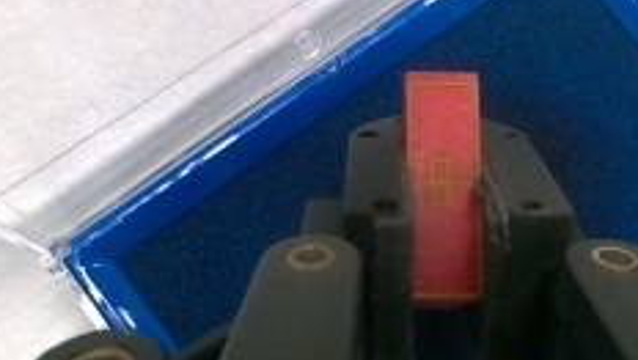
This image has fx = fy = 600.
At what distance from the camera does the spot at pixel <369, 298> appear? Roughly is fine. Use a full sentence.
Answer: The spot at pixel <369, 298> is at a depth of 9 centimetres.
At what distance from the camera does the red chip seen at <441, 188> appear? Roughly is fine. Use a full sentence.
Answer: The red chip seen at <441, 188> is at a depth of 10 centimetres.
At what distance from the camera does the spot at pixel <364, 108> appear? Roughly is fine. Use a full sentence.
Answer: The spot at pixel <364, 108> is at a depth of 13 centimetres.
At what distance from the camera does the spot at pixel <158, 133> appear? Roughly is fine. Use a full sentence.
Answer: The spot at pixel <158, 133> is at a depth of 14 centimetres.
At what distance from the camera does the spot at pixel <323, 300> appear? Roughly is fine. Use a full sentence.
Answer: The spot at pixel <323, 300> is at a depth of 7 centimetres.
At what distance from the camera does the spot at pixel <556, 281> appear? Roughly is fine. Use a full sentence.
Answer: The spot at pixel <556, 281> is at a depth of 8 centimetres.
